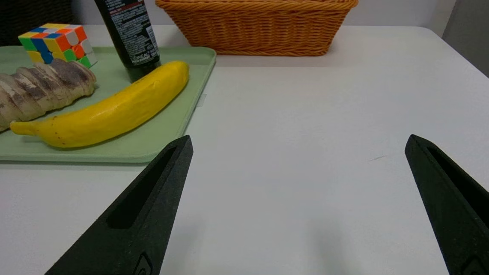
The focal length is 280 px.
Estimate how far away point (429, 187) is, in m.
0.10
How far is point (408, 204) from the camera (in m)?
0.23
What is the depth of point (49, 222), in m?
0.21
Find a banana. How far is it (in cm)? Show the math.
Location: (109, 112)
Endpoints: (40, 139), (188, 82)
Span in pixels = sqrt((188 - 40)**2 + (139 - 82)**2) = 159 px
Actual span ~ 16.7 cm
Depth = focal length * actual span / span in pixels = 280 * 16.7 / 159 = 29.4 cm
